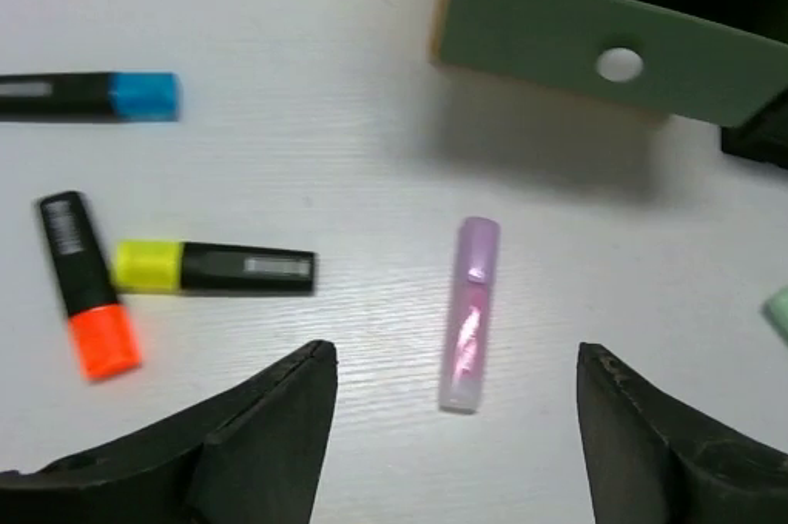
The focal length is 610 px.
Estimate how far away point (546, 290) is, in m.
0.385
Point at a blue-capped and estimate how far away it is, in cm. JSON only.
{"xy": [87, 96], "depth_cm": 34.4}
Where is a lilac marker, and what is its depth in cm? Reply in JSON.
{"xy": [469, 313], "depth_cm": 35.7}
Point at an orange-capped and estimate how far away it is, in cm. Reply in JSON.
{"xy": [87, 305], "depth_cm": 31.1}
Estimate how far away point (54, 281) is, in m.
0.324
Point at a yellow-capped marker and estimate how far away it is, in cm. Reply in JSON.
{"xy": [218, 267], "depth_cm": 33.1}
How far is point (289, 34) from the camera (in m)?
0.401
